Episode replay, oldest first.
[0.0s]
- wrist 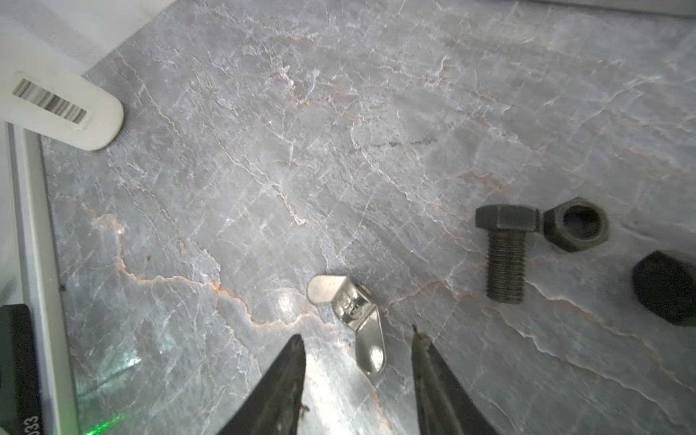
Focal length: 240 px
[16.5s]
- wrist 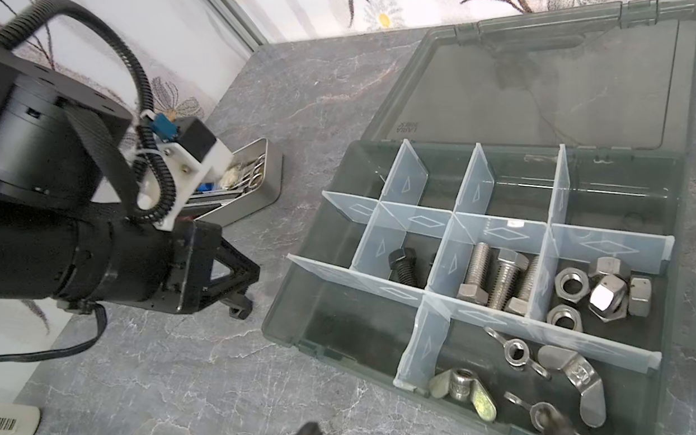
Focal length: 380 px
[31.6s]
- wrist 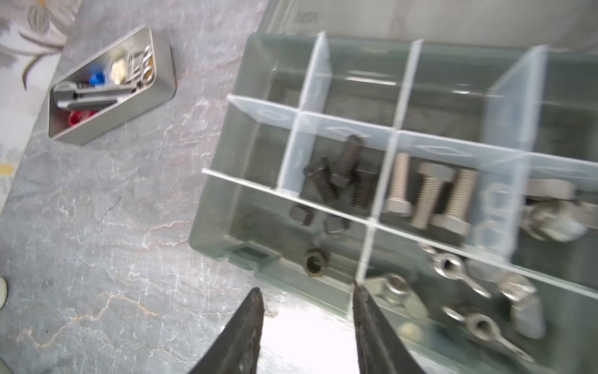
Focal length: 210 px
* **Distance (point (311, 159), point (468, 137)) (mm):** 138
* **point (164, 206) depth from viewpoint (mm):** 263
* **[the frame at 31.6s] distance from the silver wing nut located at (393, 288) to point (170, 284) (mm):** 243
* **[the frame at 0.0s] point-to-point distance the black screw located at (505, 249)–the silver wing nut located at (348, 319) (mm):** 79
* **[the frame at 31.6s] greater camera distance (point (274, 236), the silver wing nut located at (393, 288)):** point (274, 236)
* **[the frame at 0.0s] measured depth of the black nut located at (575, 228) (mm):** 112
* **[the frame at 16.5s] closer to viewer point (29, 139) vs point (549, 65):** point (29, 139)
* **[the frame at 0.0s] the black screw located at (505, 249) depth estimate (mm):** 109
